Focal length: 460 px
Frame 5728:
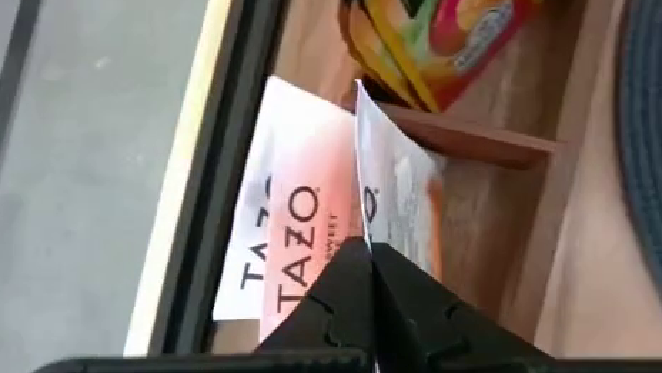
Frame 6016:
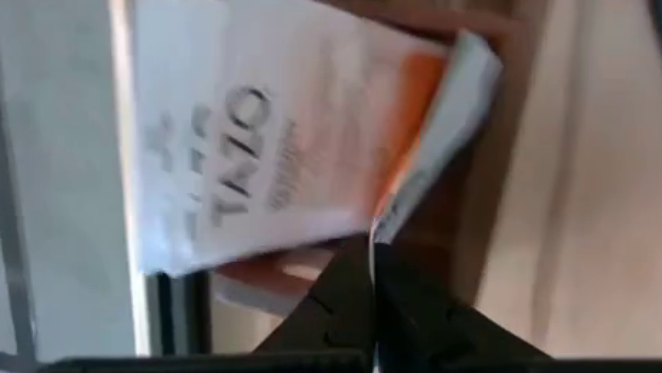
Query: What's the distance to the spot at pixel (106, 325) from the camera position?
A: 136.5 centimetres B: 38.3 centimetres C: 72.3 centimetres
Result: A
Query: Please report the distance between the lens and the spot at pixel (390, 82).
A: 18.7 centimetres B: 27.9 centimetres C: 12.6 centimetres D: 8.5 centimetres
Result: C
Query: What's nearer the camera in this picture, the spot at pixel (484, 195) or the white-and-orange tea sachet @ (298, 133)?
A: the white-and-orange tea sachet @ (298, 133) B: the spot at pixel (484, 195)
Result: A
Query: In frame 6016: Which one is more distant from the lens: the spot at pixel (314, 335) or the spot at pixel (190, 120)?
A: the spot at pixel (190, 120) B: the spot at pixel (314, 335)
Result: A
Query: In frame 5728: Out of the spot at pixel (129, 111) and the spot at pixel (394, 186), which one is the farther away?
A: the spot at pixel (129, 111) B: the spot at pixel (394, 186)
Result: A
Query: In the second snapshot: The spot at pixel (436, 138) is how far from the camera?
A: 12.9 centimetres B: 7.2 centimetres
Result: A
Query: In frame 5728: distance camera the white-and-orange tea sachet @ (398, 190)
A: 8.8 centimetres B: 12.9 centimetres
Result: B
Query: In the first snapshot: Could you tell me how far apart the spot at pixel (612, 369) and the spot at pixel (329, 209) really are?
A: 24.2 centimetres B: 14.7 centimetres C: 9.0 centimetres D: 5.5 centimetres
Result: C
